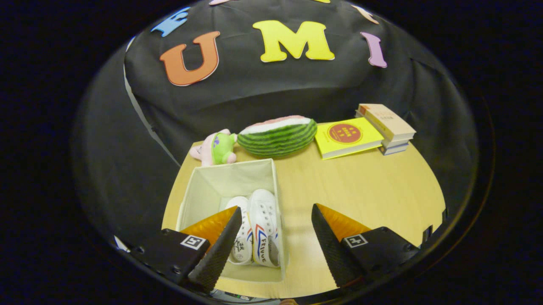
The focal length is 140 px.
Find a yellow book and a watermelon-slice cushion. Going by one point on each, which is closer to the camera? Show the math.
Yellow book: pixel (348, 136), depth ≈ 48.1 cm
Watermelon-slice cushion: pixel (278, 135), depth ≈ 41.4 cm
Depths: 41.4 < 48.1
Closer: watermelon-slice cushion
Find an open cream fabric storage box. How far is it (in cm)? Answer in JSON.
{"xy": [203, 186], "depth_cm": 31.0}
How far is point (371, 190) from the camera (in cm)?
34.6
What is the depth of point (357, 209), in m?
0.31
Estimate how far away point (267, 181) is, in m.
0.33
